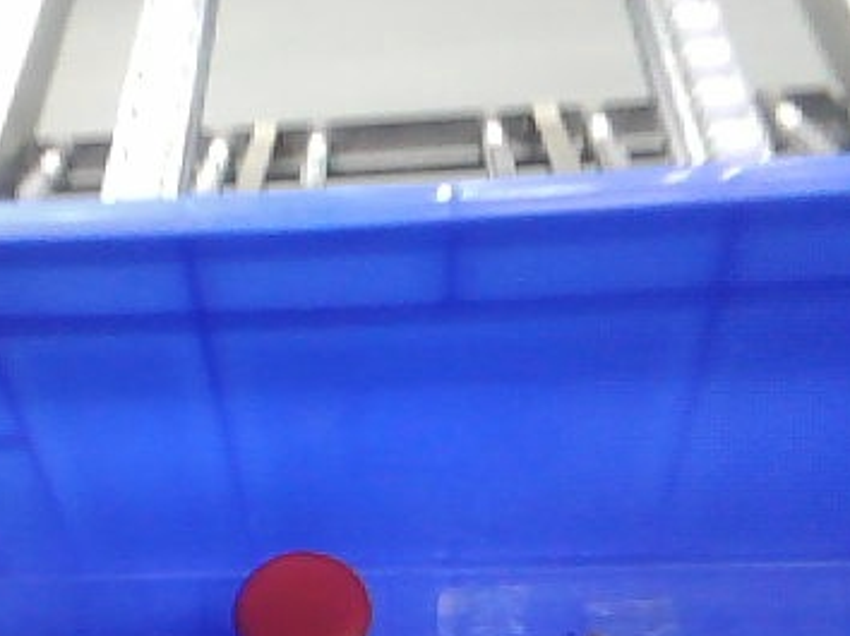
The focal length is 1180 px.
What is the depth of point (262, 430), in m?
0.366
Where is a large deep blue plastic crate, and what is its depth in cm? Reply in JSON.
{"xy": [709, 416], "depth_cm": 35.1}
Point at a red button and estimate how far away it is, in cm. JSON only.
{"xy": [303, 608], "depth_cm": 33.0}
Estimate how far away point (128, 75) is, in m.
0.741
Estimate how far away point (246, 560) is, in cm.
42.0
